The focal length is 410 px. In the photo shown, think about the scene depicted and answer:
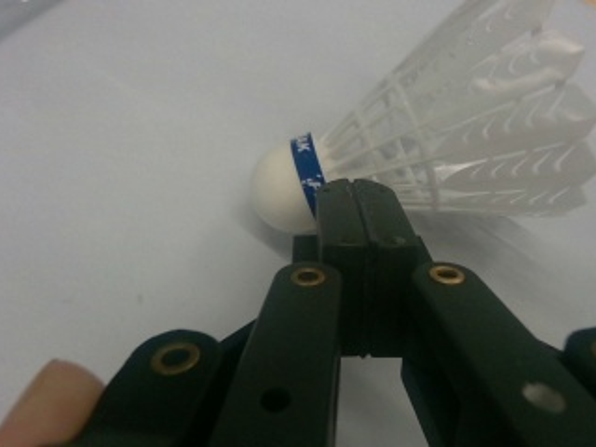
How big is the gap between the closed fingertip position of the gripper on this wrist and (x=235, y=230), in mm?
38

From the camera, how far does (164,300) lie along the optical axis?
0.383 feet

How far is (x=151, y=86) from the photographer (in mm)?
148

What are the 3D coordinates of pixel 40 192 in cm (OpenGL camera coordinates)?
(-8.0, 1.0, -13.0)

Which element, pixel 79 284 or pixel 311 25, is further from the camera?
pixel 311 25

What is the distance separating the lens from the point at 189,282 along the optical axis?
119 mm

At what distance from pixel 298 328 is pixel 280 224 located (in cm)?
5.4

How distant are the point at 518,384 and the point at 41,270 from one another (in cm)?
12.4

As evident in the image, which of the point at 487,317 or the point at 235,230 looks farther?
the point at 235,230

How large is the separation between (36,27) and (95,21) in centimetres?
2.1

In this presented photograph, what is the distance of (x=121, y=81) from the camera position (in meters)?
0.149

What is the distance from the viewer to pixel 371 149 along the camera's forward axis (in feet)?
0.318

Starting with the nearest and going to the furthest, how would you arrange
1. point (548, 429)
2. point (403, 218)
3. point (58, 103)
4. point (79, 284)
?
point (548, 429), point (403, 218), point (79, 284), point (58, 103)

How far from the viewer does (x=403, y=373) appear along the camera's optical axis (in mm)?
84

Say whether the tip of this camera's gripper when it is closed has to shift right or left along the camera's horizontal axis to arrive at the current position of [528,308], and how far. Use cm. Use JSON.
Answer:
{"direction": "right", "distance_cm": 5.2}

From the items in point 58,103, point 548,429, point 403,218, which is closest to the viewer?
point 548,429

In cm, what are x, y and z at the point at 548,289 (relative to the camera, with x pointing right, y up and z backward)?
(7.6, -2.0, -11.7)

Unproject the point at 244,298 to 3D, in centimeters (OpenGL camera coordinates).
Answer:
(-1.5, -2.2, -11.7)

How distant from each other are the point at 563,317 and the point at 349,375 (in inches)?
2.59

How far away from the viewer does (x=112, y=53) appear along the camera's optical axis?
15.4 centimetres

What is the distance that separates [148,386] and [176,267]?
68mm

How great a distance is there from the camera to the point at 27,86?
147mm

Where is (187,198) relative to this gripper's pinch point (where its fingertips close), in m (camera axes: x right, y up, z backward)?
(-0.051, 0.014, -0.018)

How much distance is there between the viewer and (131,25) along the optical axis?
0.160m

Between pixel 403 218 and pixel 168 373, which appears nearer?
pixel 168 373

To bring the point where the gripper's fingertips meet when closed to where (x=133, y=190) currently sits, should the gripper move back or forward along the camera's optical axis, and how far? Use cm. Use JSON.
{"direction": "forward", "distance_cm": 1.9}

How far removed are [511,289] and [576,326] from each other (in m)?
0.021
